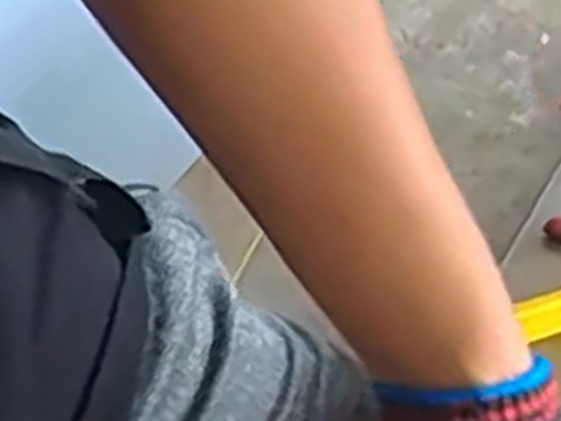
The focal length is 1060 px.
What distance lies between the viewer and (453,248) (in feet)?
1.042

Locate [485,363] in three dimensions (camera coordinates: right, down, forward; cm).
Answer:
(6.2, 4.6, 31.5)

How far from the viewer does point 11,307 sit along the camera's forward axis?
0.438m

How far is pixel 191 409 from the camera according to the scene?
19.31 inches

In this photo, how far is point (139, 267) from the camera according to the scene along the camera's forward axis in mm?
494

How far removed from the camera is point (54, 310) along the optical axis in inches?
17.69

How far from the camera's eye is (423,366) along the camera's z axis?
1.065ft

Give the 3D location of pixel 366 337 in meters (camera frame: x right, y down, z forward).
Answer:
(0.028, 0.041, 0.341)

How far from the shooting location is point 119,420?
462mm

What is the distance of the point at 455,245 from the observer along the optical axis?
31.9 centimetres

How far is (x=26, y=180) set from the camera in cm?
46.1
